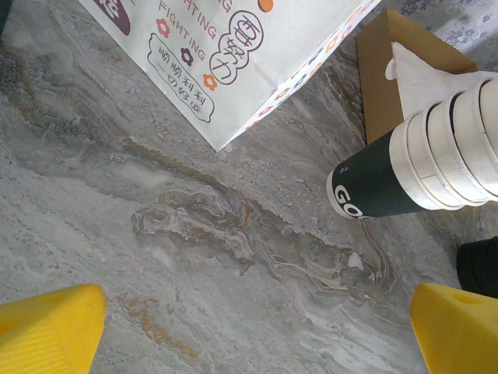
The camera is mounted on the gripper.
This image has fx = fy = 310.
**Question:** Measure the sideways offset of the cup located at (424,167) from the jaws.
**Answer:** 0.126 m right

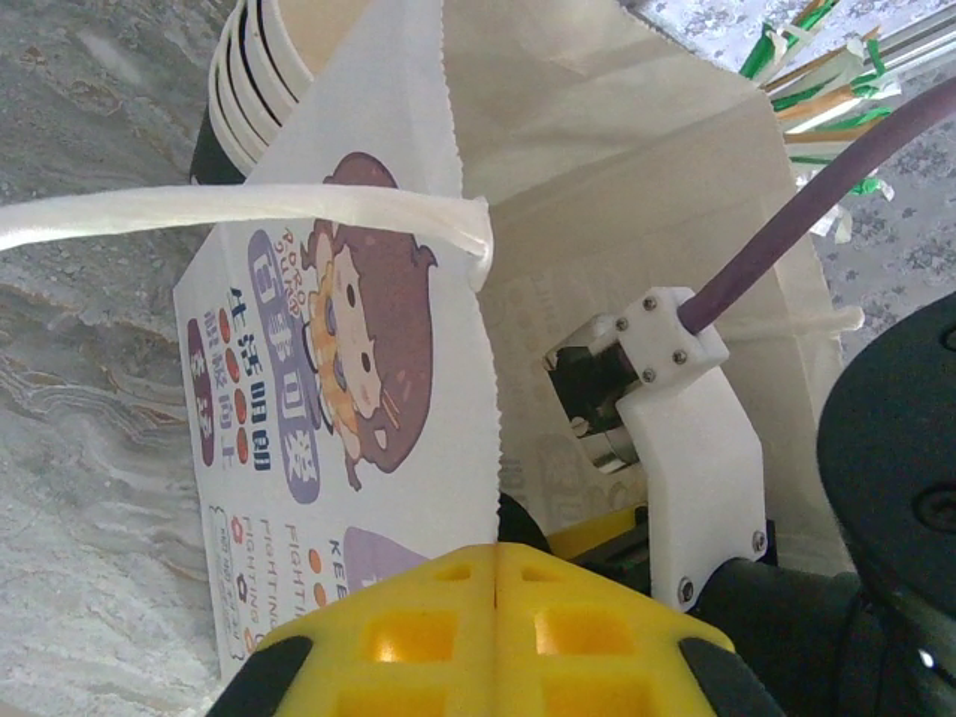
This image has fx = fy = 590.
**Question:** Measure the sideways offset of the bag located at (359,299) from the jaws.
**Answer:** 0.031 m left

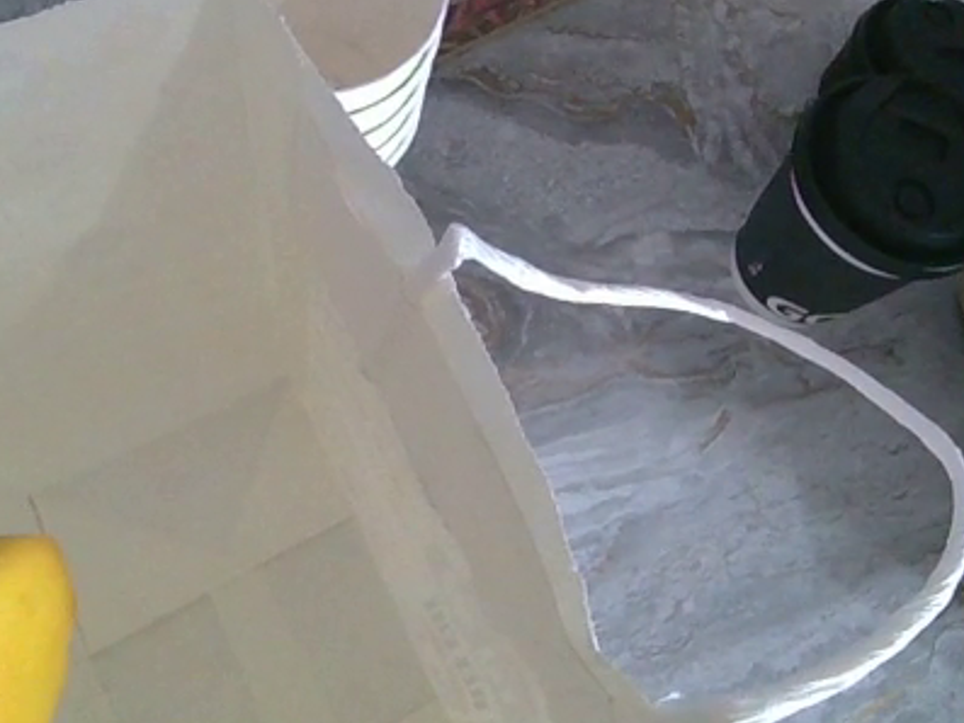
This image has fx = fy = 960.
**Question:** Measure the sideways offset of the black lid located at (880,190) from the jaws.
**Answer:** 0.137 m right

